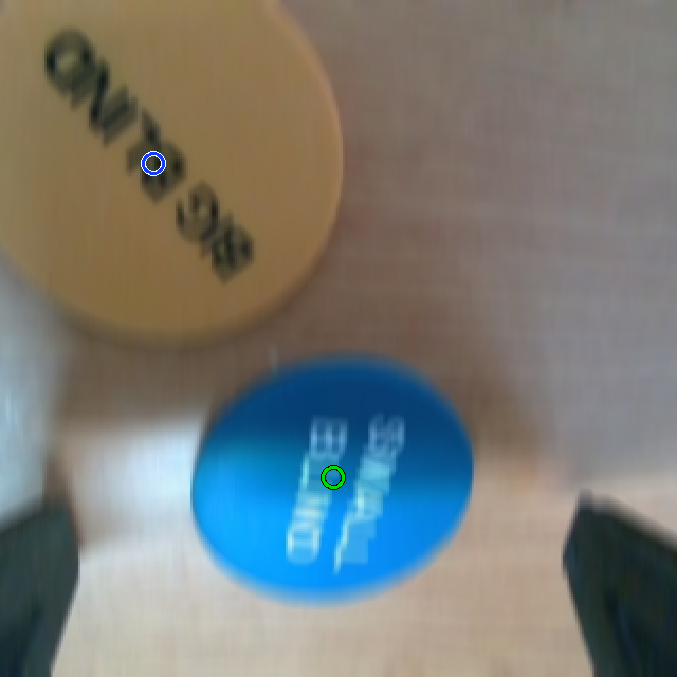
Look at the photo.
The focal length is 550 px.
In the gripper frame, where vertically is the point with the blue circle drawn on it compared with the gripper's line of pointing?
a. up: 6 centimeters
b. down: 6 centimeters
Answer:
a
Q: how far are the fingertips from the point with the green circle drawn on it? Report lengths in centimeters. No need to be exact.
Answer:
1 centimeter
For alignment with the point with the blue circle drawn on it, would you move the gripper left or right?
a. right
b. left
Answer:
b
